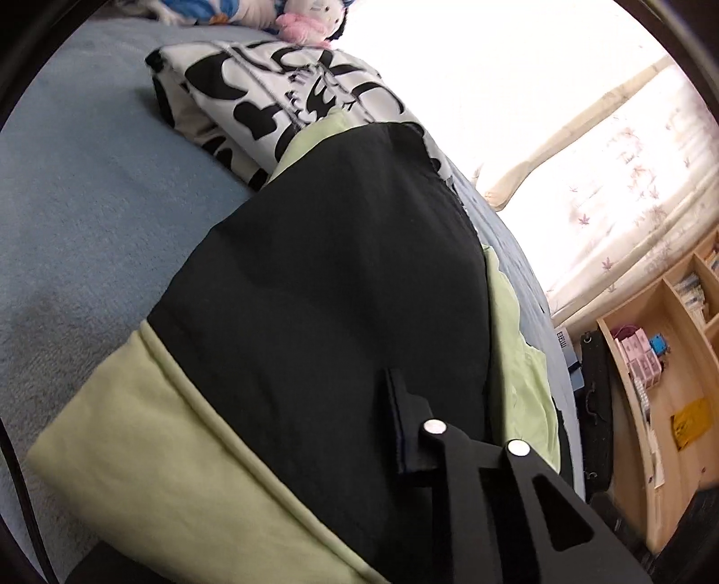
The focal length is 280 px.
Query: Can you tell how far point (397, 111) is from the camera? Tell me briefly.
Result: Point (397, 111) appears at a camera distance of 9.9 inches.
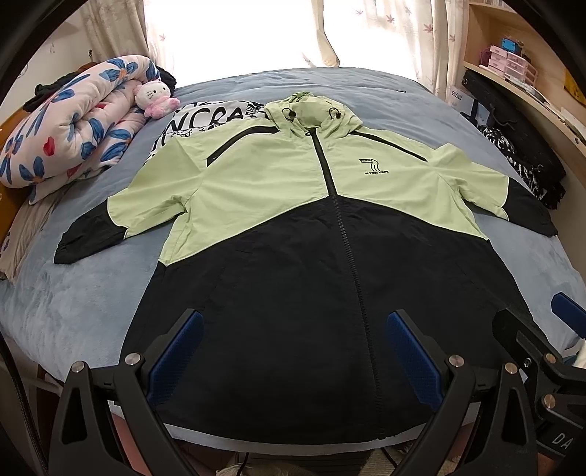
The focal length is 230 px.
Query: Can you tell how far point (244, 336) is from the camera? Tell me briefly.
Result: Point (244, 336) appears at a camera distance of 8.8 inches.
